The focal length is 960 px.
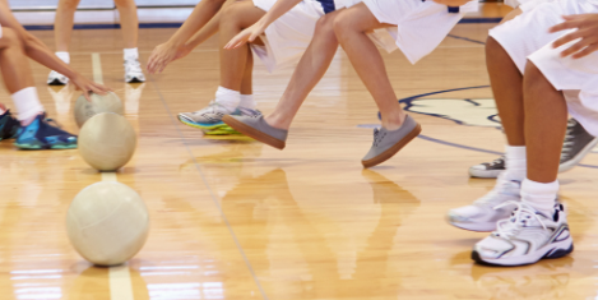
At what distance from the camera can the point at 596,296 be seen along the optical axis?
225 centimetres

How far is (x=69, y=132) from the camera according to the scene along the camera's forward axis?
4270 mm

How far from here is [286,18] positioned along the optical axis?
4218 millimetres

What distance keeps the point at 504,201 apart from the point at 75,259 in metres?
1.20

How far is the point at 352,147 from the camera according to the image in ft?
13.3

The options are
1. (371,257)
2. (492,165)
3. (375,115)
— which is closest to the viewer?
(371,257)

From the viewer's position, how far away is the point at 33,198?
10.1 feet

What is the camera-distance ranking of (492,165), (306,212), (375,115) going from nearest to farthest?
1. (306,212)
2. (492,165)
3. (375,115)

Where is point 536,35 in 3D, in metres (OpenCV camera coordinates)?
(0.63, -0.31, 2.62)

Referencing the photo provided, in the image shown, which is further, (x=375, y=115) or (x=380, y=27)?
(x=375, y=115)

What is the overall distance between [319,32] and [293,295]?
180cm

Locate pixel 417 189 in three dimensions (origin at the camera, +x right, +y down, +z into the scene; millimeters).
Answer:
(394, 131, 3310)

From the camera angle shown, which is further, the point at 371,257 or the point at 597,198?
the point at 597,198

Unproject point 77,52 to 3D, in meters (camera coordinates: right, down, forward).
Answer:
(-1.79, -0.78, 7.59)

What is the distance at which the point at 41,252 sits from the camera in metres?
2.49

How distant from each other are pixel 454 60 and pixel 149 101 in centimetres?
276

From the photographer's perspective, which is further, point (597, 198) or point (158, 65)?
point (158, 65)

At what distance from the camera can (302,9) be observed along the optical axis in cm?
423

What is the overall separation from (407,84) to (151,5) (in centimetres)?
613

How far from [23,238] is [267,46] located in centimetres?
196

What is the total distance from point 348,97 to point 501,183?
2.70 meters

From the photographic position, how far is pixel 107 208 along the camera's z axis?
235 centimetres

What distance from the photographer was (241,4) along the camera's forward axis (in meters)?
4.31
